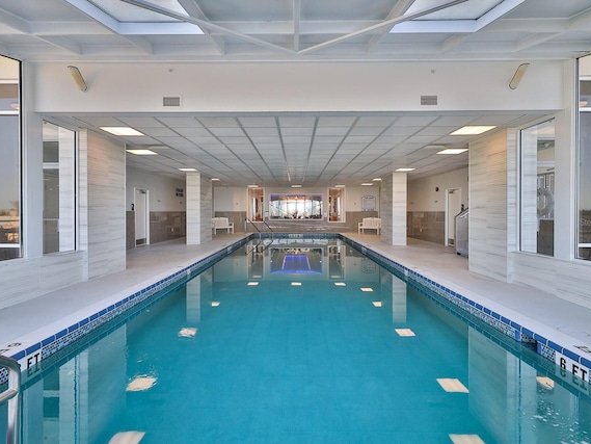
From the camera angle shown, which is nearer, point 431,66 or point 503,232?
point 431,66

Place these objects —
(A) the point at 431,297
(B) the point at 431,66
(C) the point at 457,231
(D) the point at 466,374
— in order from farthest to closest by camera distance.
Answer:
(C) the point at 457,231, (A) the point at 431,297, (B) the point at 431,66, (D) the point at 466,374

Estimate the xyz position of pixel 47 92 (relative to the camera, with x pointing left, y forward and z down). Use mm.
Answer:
(3162, 4520, -1653)

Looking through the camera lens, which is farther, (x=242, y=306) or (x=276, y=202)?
(x=276, y=202)

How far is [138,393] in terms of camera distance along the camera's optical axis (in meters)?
2.59

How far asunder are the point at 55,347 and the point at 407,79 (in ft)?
15.7

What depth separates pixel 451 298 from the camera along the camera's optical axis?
16.4 feet

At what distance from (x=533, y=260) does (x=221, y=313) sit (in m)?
4.35

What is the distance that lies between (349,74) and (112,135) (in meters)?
4.00

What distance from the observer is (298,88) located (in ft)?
14.9

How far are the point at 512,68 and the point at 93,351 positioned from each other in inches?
224

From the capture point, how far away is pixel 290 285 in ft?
21.0

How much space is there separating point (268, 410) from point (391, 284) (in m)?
4.48

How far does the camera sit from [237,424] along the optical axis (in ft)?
7.31

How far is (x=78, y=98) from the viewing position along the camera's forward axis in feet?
14.9

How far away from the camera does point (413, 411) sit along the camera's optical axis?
2429 millimetres

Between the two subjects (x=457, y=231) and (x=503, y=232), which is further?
(x=457, y=231)

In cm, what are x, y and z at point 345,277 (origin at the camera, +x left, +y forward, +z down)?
(-98, 717, 109)

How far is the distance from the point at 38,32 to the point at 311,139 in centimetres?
404

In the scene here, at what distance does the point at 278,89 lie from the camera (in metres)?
4.54

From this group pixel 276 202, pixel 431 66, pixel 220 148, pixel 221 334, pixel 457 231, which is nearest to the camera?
pixel 221 334

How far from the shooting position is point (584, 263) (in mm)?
4221

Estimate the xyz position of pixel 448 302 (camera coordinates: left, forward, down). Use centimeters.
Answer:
(-212, 507, 111)
